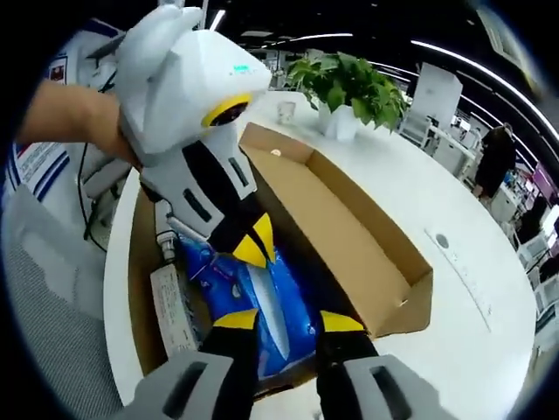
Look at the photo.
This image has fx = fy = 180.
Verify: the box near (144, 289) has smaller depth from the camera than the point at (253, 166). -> yep
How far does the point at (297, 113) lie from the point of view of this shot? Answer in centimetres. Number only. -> 75.5
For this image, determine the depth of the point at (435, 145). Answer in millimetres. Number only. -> 2165
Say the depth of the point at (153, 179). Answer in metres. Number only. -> 0.086
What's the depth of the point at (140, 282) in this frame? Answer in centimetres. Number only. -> 12.4
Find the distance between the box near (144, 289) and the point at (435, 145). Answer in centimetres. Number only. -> 361.9
